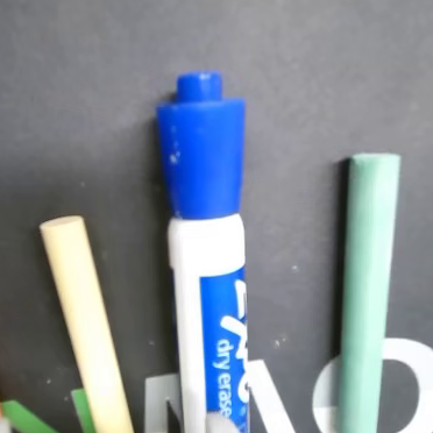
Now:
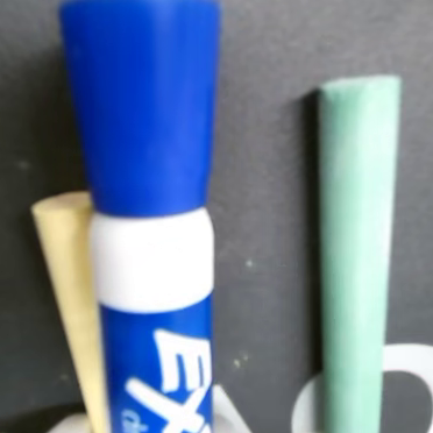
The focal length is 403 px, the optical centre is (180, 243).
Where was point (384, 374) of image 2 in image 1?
[383, 361]
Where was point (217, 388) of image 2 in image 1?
[259, 361]
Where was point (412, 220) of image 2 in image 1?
[406, 247]
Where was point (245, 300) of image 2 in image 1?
[288, 295]
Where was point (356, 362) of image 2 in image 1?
[365, 342]
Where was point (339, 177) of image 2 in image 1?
[361, 212]
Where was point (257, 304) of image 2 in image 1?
[297, 299]
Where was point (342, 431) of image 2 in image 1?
[352, 398]
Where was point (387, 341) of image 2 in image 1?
[386, 335]
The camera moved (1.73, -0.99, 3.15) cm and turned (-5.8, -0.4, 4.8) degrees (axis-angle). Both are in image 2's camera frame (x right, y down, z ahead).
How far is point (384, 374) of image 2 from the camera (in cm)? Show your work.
Same point in image 1: (383, 361)
Lens distortion: small
With the camera's turn undone = (383, 361) rotated by (5.8, 0.4, -4.8) degrees = (389, 301)
Shift in y = 301 - 374 = -73 px
Pixels from centre = 301 - 243 = 58 px
Depth = (focal length × move down - pixels from centre × move ahead) / shift = (403 × (-0.99) - 58 × 3.15) / (-73) = (-398.97 - 182.7) / (-73) = -581.67 / (-73) = 8.0 cm
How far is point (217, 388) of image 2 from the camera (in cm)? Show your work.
Same point in image 1: (259, 361)
Lens distortion: small
With the camera's turn undone = (259, 361) rotated by (5.8, 0.4, -4.8) degrees = (268, 311)
Shift in y = 311 - 388 = -77 px
Pixels from centre = 311 - 243 = 68 px
Depth = (focal length × move down - pixels from centre × move ahead) / shift = (403 × (-0.99) - 68 × 3.15) / (-77) = (-398.97 - 214.2) / (-77) = -613.17 / (-77) = 8.0 cm
